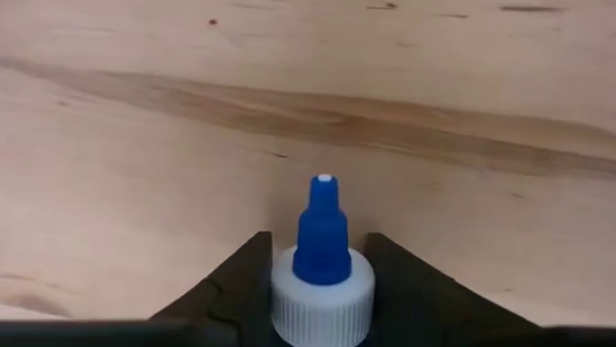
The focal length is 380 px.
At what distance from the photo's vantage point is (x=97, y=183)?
0.105 meters

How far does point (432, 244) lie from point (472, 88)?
1.64 inches

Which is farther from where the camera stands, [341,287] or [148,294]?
[148,294]

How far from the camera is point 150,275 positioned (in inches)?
4.55

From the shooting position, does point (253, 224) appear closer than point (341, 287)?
No

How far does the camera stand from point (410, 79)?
3.46 inches

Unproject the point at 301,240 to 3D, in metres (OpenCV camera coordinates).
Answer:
(-0.002, 0.015, 0.084)

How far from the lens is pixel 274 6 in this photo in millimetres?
85

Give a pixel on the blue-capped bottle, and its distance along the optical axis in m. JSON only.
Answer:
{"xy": [320, 275], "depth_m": 0.083}

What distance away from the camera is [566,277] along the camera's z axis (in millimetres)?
103

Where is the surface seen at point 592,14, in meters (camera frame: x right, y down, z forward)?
(0.058, -0.033, 0.080)

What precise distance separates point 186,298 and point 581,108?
0.093m

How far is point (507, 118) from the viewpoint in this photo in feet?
0.293

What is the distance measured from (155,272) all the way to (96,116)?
50mm

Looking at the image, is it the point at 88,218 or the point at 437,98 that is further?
the point at 88,218

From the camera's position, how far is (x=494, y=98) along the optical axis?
0.088m

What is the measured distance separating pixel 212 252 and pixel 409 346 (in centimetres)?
6.2

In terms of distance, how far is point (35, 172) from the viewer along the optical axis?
0.106 meters
